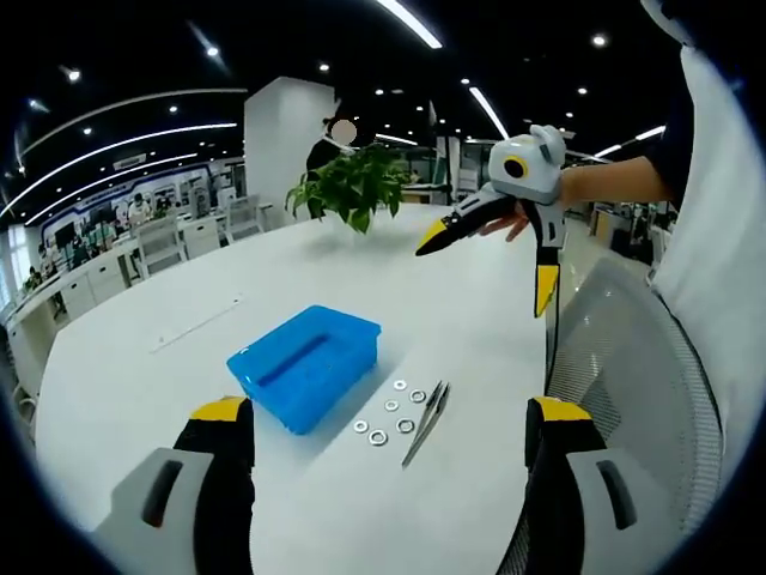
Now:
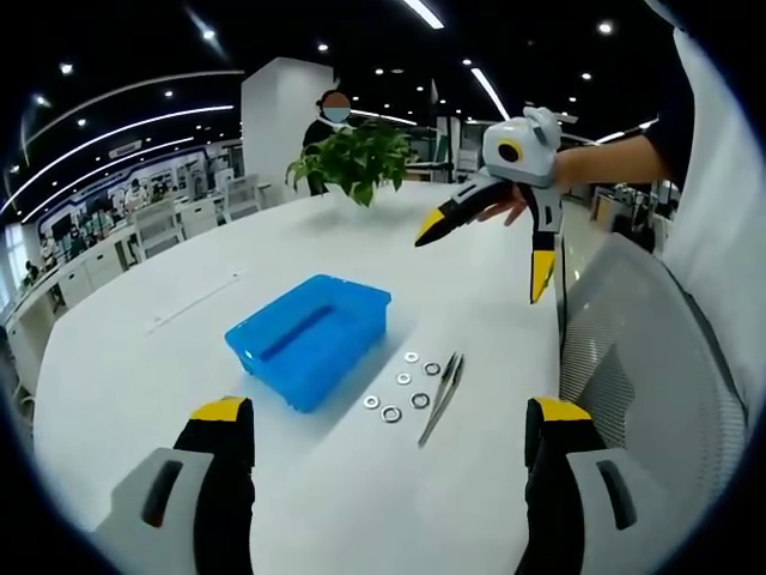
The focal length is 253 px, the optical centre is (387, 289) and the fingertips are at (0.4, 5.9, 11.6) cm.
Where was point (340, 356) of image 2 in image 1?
[334, 383]
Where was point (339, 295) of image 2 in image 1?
[333, 325]
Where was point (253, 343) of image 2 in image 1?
[252, 369]
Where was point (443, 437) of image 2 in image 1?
[429, 458]
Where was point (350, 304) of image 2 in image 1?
[343, 334]
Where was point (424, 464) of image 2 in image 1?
[411, 482]
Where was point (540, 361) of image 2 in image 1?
[527, 386]
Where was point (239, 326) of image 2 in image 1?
[241, 353]
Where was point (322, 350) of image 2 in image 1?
[317, 377]
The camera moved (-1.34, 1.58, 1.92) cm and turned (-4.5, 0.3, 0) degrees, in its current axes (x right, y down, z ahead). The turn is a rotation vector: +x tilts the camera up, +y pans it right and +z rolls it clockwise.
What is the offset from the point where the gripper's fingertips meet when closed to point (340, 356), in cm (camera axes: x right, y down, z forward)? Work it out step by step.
In image 1: (334, 383)
Lens distortion: small
Without the rotation = (334, 383) rotated by (4.5, -0.3, 0) degrees = (334, 361)
Parallax in x = 334 - 340 = -6 px, too small to triangulate
Depth ~ 23.9 cm
Right of the camera ~ -4.6 cm
Down from the camera ~ 6.6 cm
From the fingertips = (right, down, depth) - fingertips = (-4.6, 6.6, 23.9) - (0.4, 5.9, 11.6) = (-5.0, 0.7, 12.3) cm
If I closed now, would that point be between the fingertips? no
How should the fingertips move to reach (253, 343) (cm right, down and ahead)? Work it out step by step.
In image 1: (252, 369)
Lens distortion: too large to triangulate
Depth ~ 26.3 cm
Right of the camera ~ -15.9 cm
Down from the camera ~ 6.4 cm
From the fingertips = (right, down, depth) - fingertips = (-15.9, 6.4, 26.3) - (0.4, 5.9, 11.6) = (-16.3, 0.5, 14.7) cm
If I closed now, would that point be between the fingertips? no
